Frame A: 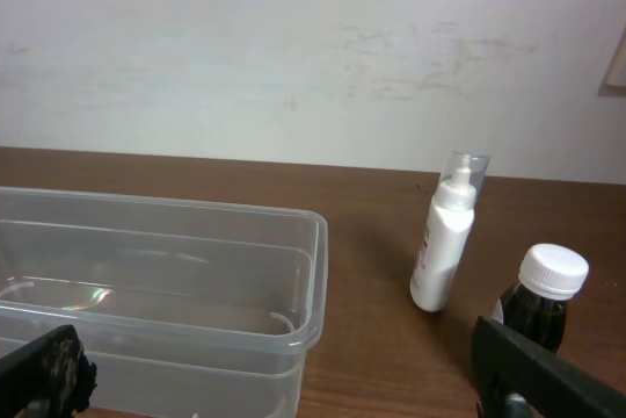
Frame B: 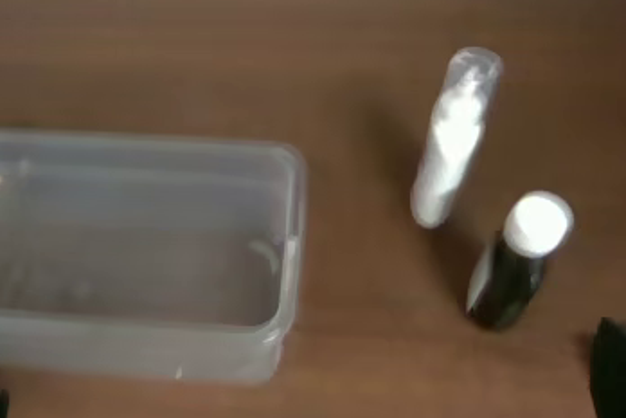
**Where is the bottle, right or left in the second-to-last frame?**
right

